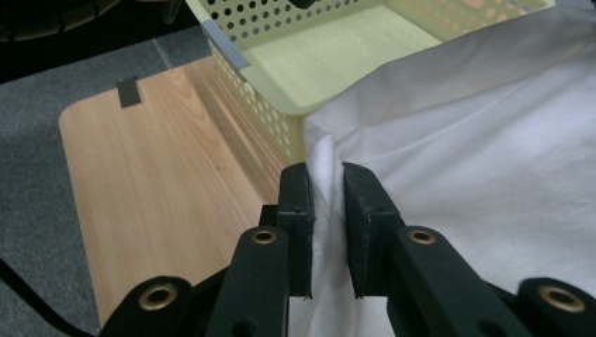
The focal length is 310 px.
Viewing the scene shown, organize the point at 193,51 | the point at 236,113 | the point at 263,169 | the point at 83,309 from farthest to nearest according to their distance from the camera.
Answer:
the point at 193,51 > the point at 83,309 > the point at 236,113 > the point at 263,169

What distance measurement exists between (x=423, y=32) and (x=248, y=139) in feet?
0.92

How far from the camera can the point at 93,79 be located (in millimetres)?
1336

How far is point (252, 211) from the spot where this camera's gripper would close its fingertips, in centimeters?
14.8

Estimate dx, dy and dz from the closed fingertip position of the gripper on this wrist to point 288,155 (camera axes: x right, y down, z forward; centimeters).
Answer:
(-1.6, -1.8, 14.7)

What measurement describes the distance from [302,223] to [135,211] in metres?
0.22

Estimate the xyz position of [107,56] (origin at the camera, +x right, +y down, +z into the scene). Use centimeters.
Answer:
(-89.7, -52.7, 143.3)

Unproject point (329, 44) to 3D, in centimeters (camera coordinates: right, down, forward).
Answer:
(4.1, -15.8, 38.7)

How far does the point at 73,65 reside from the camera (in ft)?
4.58

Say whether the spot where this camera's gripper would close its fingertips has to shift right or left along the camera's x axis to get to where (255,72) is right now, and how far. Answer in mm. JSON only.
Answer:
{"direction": "left", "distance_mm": 40}

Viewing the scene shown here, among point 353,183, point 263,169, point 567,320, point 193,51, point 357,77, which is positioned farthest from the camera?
point 193,51

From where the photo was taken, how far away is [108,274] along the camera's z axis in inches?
8.70

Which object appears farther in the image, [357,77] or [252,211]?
[357,77]

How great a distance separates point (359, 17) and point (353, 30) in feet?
0.10

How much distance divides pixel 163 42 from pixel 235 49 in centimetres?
148.9

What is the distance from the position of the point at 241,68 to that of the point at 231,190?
0.332ft

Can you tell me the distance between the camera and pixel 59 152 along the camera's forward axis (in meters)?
1.10

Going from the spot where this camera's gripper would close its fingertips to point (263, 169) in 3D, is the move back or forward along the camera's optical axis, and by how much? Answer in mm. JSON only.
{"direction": "forward", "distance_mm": 163}

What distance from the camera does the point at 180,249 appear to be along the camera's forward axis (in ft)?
0.76

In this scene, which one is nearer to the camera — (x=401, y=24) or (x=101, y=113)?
(x=101, y=113)

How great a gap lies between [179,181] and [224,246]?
0.251 ft

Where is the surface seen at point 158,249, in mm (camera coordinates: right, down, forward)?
(-106, 62, 232)

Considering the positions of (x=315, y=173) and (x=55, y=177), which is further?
(x=55, y=177)

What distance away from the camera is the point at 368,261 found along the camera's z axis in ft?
0.25

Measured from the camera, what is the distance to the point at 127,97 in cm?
33.2

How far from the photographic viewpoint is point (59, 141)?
113.0 centimetres

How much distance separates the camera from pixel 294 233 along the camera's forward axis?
77 millimetres
